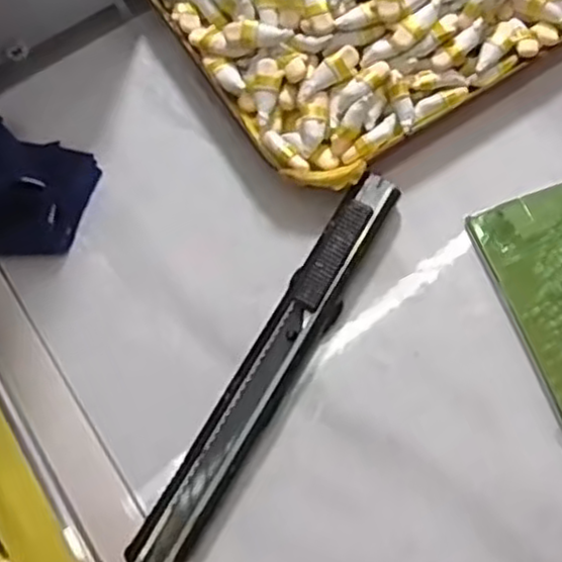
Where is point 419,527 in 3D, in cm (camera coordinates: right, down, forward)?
(4.0, 6.6, 21.1)

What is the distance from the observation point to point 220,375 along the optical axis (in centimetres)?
22.7

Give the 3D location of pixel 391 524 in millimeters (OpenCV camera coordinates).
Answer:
(33, 65, 213)

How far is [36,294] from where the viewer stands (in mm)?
238

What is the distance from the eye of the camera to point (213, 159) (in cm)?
24.1

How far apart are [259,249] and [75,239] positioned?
2.26 inches

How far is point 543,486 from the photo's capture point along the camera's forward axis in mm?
208

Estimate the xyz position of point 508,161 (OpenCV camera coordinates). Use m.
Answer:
(0.077, -0.040, 0.228)

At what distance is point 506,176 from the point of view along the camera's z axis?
0.227 m

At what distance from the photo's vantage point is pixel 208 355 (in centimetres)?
22.9

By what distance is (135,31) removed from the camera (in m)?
0.256

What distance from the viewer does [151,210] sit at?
240mm

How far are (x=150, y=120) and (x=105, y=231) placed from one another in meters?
0.040

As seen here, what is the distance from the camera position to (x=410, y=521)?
0.212 metres

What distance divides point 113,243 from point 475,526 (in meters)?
0.137
